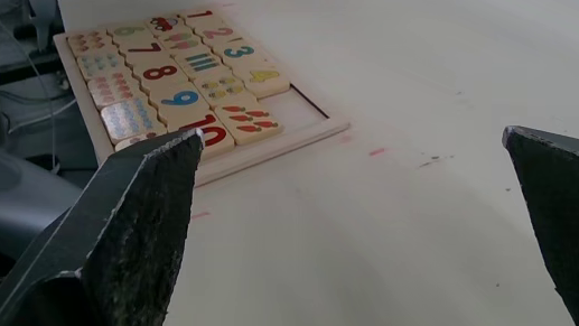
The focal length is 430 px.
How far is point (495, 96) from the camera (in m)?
0.29
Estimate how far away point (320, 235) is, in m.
0.20
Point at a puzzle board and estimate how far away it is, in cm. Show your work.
Pixel: (161, 74)
Edge pixels: (86, 125), (273, 57)
Apparent span = √((273 - 86)² + (125 - 57)²) = 199 px
True span ≈ 13.3 cm
Distance from the camera = focal length × true span / apparent span = 430 × 13.3 / 199 = 28.7 cm
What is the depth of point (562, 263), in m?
0.08
